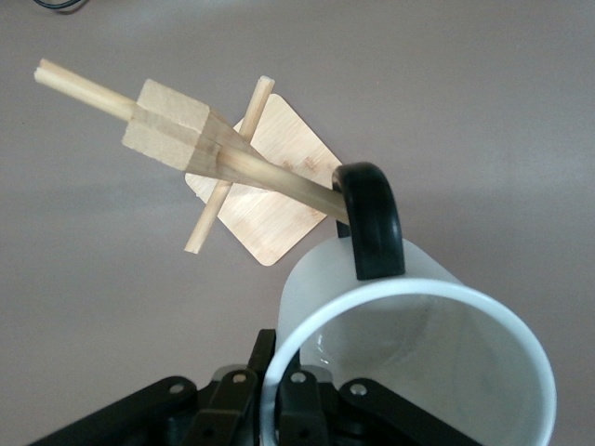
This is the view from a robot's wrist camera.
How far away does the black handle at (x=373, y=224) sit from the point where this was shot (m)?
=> About 0.109m from the camera.
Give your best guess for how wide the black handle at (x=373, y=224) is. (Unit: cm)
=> Somewhere near 1.5cm.
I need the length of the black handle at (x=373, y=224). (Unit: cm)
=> Around 4.0cm long.
